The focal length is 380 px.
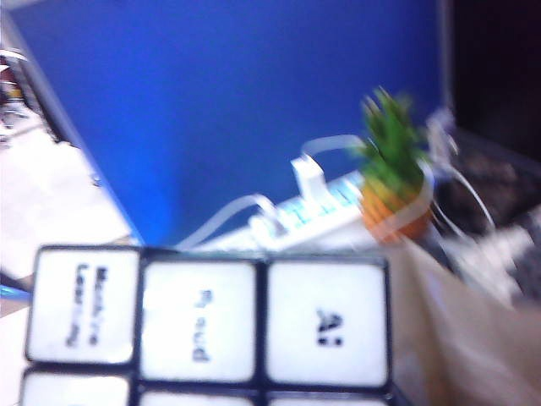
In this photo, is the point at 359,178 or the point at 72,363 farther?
the point at 359,178

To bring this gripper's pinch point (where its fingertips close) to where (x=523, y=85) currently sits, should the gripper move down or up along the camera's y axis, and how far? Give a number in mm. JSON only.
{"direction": "up", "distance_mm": 136}

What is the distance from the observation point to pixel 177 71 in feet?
1.73

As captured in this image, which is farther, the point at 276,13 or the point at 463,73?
the point at 276,13

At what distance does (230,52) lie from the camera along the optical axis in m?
0.54

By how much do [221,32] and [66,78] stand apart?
208 millimetres

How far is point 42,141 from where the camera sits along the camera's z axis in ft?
9.87

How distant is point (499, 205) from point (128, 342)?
1.770 ft

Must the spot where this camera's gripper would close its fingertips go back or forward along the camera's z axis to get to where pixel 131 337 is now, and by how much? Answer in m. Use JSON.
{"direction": "back", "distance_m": 0.035}

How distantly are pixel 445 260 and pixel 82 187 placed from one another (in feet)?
7.59

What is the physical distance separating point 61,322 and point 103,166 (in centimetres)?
54.1

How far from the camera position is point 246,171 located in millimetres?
632

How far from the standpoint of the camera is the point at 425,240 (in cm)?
53.6

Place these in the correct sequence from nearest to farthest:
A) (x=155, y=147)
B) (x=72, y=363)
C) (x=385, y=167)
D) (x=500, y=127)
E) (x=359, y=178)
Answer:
(x=72, y=363) → (x=500, y=127) → (x=385, y=167) → (x=155, y=147) → (x=359, y=178)

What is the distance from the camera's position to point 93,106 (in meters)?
0.51

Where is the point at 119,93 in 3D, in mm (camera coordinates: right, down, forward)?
(-208, -145, 517)

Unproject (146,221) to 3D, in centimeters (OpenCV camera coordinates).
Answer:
(-20.6, 3.1, 61.7)

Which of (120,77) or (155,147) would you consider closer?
(120,77)

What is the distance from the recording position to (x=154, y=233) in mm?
632

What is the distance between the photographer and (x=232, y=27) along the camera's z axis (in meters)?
0.52

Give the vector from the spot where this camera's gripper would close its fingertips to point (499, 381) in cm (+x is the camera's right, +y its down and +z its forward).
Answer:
(22.2, 13.4, 27.0)

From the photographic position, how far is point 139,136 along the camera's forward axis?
552mm

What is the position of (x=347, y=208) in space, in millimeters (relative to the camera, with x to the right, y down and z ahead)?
(117, 11, 622)

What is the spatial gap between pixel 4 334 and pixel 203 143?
462 mm

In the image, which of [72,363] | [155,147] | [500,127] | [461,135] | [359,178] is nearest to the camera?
[72,363]

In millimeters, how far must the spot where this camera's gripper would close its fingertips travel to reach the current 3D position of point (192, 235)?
578

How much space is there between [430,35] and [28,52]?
578 mm
